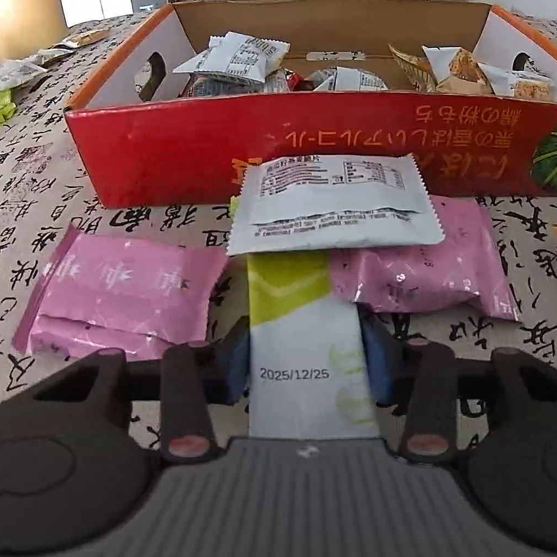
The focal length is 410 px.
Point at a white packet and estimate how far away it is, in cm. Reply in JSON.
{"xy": [316, 202], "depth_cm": 17.2}
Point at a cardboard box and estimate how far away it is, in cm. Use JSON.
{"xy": [164, 150], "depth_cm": 19.7}
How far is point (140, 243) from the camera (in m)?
0.181
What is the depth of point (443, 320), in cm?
17.3
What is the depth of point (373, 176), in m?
0.183
